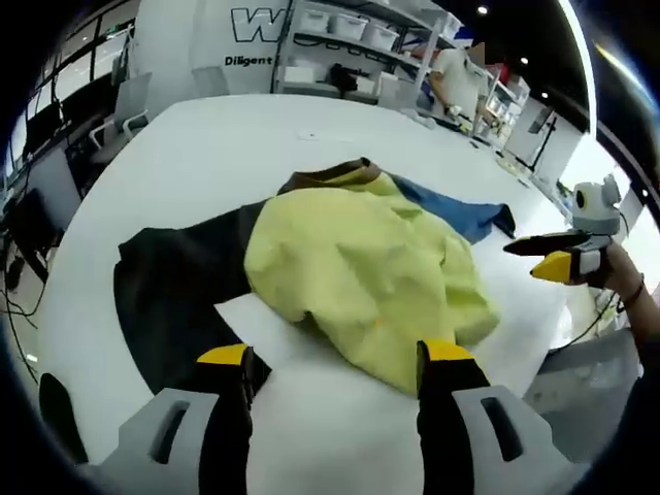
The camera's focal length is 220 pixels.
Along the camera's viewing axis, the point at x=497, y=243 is 13.0 inches out.
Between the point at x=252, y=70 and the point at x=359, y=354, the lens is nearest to the point at x=359, y=354.
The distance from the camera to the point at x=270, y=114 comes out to 20.8 inches.
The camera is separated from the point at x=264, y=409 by 4.7 inches.
